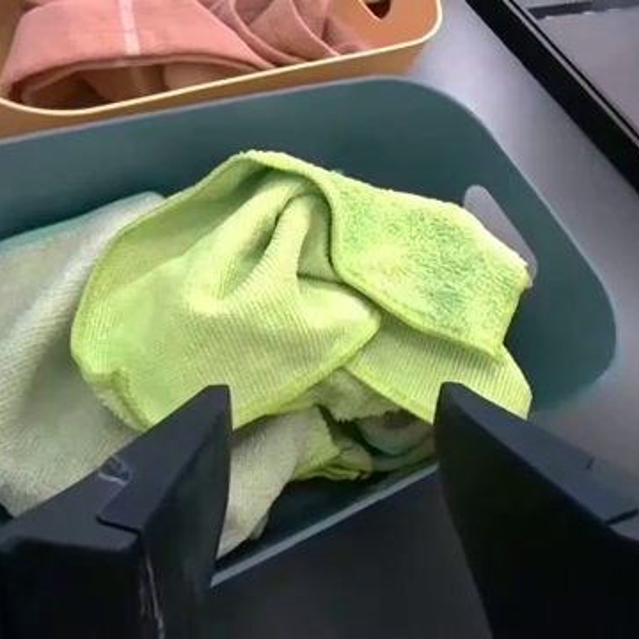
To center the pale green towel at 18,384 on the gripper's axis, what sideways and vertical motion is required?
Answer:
0.108 m left / 0.037 m down
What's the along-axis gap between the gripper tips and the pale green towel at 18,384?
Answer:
0.086 m
